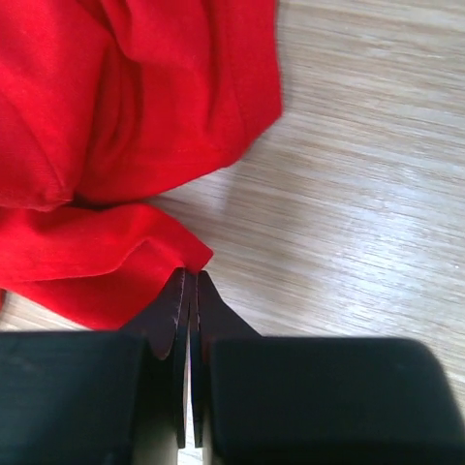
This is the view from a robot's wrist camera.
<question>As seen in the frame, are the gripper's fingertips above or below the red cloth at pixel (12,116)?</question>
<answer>below</answer>
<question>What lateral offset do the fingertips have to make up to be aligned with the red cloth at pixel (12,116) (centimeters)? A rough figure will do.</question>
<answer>left by 5 cm</answer>
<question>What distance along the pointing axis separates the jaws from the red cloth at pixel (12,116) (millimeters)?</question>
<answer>14 mm</answer>
